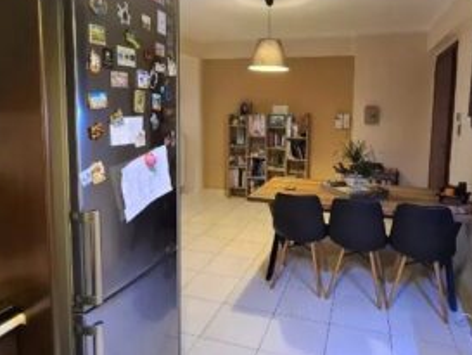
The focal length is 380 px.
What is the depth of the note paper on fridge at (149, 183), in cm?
141.4
